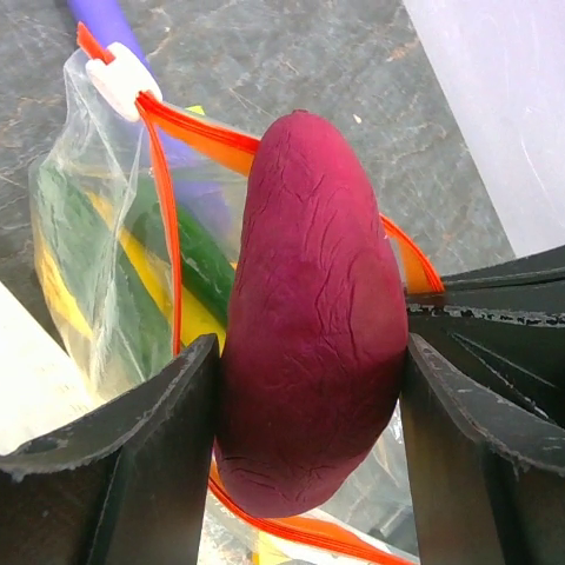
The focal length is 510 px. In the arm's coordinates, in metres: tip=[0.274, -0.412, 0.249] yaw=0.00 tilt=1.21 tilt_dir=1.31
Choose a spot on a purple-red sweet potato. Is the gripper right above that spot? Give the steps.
Purple-red sweet potato: at (310, 306)
Where the gripper would land: (310, 347)
Gap right in the image ~ -0.017 m
Gap up in the image ~ 0.006 m
Image right, in the arm's axes = (cos(yaw), sin(yaw)) = (cos(0.00), sin(0.00)) = (1.000, 0.000)
Image up, in the arm's axes = (-sin(yaw), cos(yaw)) = (0.000, 1.000)
Move = gap right * image right + gap up * image up = -0.017 * (1.000, 0.000) + 0.006 * (0.000, 1.000) = (-0.017, 0.006) m
Target = tip + move = (0.274, -0.412) + (-0.017, 0.006) = (0.257, -0.406) m
Length of the move = sqrt((-0.017)**2 + 0.006**2) = 0.018 m
Lined up (within 0.02 m)? 0.018 < 0.02, so yes
